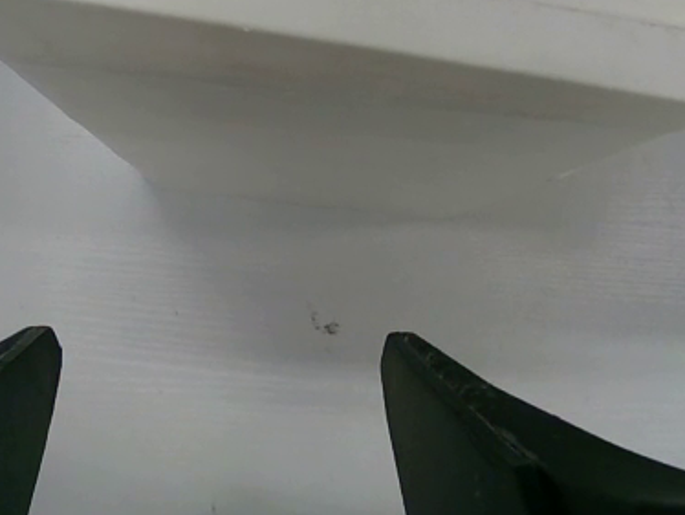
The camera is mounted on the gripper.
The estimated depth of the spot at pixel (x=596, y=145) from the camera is 193 mm.
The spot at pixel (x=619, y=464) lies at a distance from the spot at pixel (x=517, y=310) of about 322 mm.
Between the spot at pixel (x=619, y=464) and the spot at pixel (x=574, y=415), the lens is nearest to the spot at pixel (x=619, y=464).
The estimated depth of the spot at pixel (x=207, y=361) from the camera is 381 mm.
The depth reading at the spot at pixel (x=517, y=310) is 399 mm.
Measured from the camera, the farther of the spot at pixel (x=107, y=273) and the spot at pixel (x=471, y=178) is the spot at pixel (x=107, y=273).
